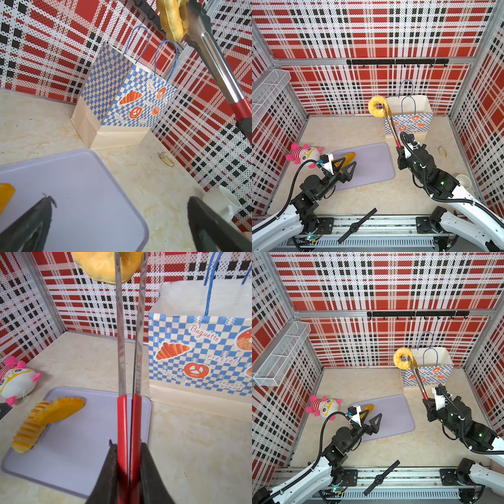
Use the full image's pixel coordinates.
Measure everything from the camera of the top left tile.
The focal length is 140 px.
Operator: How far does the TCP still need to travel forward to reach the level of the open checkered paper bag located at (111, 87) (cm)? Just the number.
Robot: 32.5
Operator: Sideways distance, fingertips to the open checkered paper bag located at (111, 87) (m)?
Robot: left: 0.017
